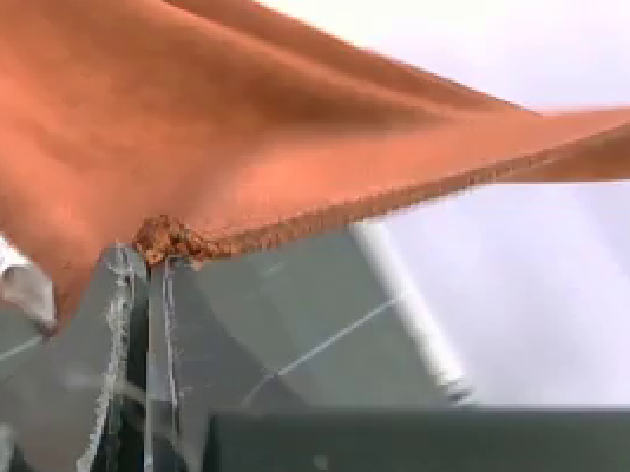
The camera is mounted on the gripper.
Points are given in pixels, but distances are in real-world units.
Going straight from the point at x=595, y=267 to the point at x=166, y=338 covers 816 mm.
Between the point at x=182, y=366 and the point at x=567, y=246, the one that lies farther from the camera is the point at x=567, y=246.
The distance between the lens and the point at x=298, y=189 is 214 mm.
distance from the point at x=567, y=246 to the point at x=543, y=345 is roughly 106 mm
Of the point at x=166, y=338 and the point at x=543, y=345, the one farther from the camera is the point at x=543, y=345.
